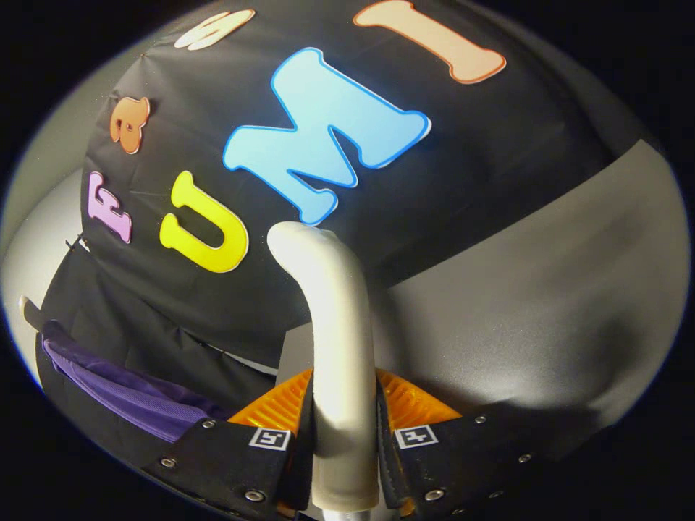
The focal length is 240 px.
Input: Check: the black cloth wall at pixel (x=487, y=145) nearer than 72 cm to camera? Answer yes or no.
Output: yes
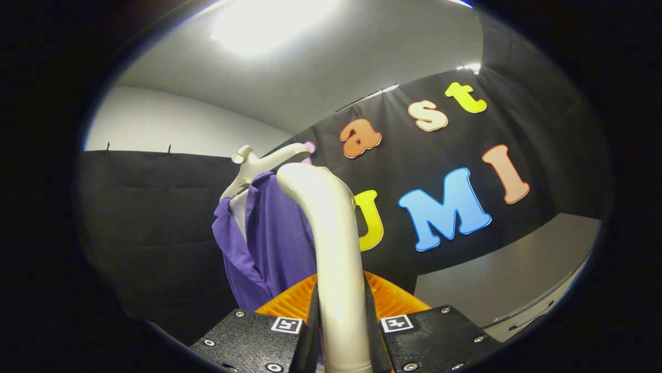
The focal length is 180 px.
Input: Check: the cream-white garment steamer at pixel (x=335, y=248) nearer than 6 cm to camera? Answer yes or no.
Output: no
